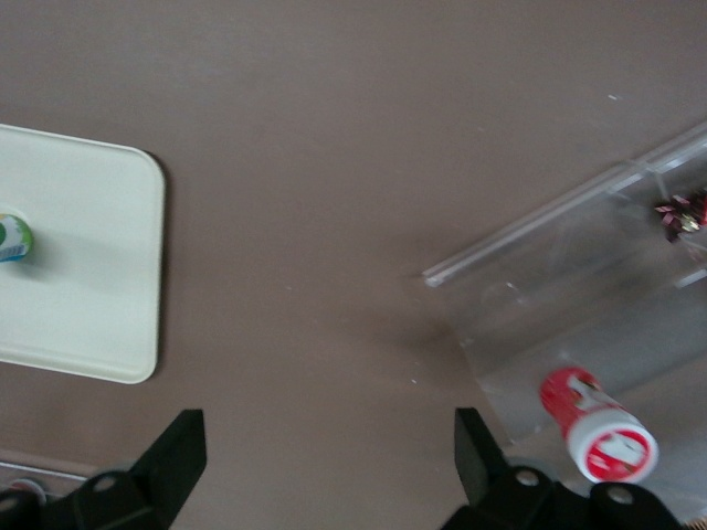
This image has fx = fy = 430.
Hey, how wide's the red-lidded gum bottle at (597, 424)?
About 2.0 in

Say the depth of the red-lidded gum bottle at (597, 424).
About 11.7 in

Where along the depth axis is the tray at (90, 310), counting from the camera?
About 18.7 in

